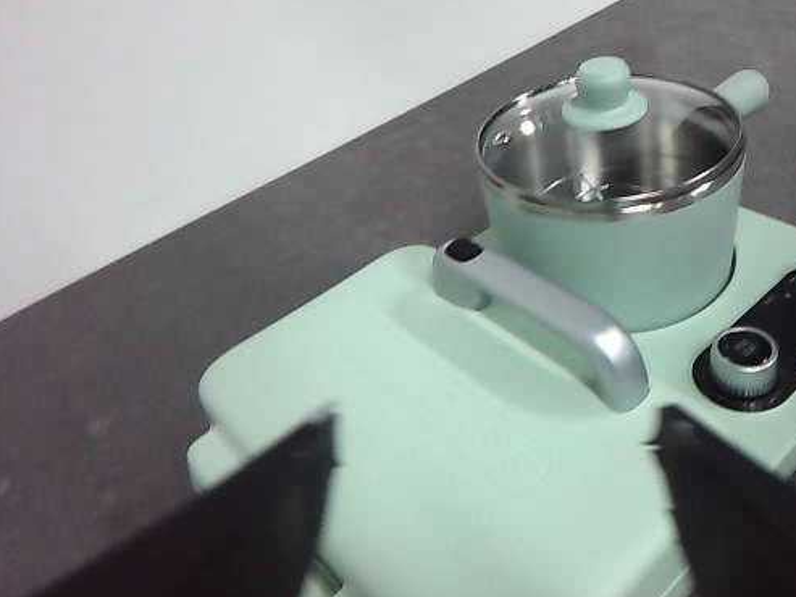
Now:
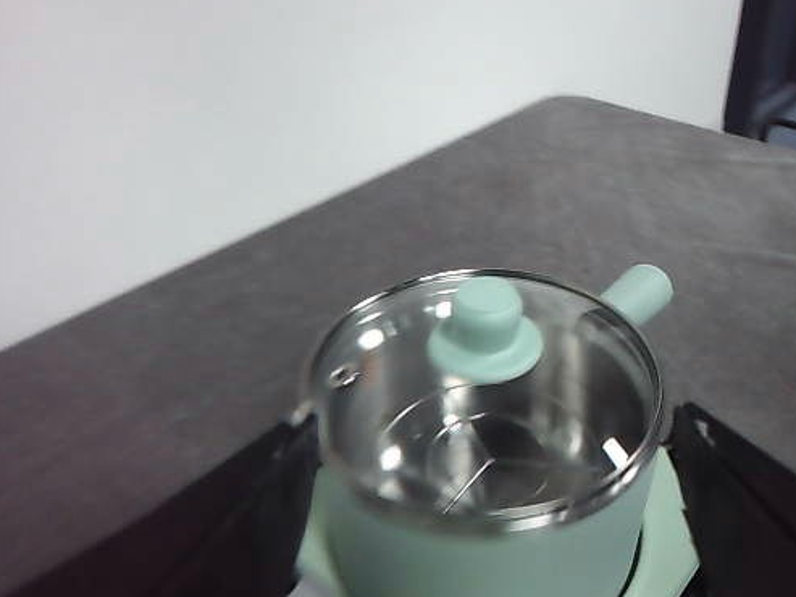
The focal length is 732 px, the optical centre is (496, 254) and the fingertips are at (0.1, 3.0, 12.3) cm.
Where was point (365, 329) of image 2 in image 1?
[522, 120]
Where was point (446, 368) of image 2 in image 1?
[575, 126]
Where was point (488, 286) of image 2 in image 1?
[603, 60]
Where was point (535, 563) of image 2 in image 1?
[647, 244]
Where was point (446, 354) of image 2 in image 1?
[575, 116]
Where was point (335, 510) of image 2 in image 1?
[507, 223]
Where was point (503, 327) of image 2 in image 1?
[615, 87]
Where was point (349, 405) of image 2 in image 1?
[511, 167]
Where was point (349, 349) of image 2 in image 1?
[508, 123]
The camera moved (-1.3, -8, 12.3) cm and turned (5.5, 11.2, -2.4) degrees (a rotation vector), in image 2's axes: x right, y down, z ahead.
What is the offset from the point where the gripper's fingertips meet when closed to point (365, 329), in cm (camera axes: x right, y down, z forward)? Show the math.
Match in image 1: (522, 120)
Lens distortion: small
Corrected for the turn = (522, 120) rotated by (-5.5, -11.2, 2.4) degrees = (383, 189)
Disparity in y = 189 - 329 = -140 px
Pixels from centre = 189 - 254 = -65 px
Depth = (focal length * move down - pixels from centre * move ahead) / disparity = (732 * (-8) - (-65) * 12.3) / (-140) = (-5856 - (-799.5)) / (-140) = -5056.5 / (-140) = 36.1 cm
Right of the camera = (x - centre x) * depth / focal length = (365 - 496) * 36.1 / 732 = -6.5 cm
Down from the camera = (y - centre y) * depth / focal length = (329 - 254) * 36.1 / 732 = 3.7 cm
From the fingertips = (right, down, depth) - fingertips = (-6.5, 3.7, 36.1) - (0.1, 3.0, 12.3) = (-6.6, 0.7, 23.8) cm
Would closing now pinch that exact spot? no
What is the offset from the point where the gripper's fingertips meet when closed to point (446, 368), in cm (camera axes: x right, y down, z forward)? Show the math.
Match in image 1: (575, 126)
Lens distortion: small
Corrected for the turn = (575, 126) rotated by (-5.5, -11.2, 2.4) degrees = (435, 198)
Disparity in y = 198 - 368 = -170 px
Pixels from centre = 198 - 254 = -56 px
Depth = (focal length * move down - pixels from centre * move ahead) / disparity = (732 * (-8) - (-56) * 12.3) / (-170) = (-5856 - (-688.8)) / (-170) = -5167.2 / (-170) = 30.4 cm
Right of the camera = (x - centre x) * depth / focal length = (446 - 496) * 30.4 / 732 = -2.1 cm
Down from the camera = (y - centre y) * depth / focal length = (368 - 254) * 30.4 / 732 = 4.7 cm
From the fingertips = (right, down, depth) - fingertips = (-2.1, 4.7, 30.4) - (0.1, 3.0, 12.3) = (-2.2, 1.7, 18.1) cm
Would closing now pinch that exact spot? no
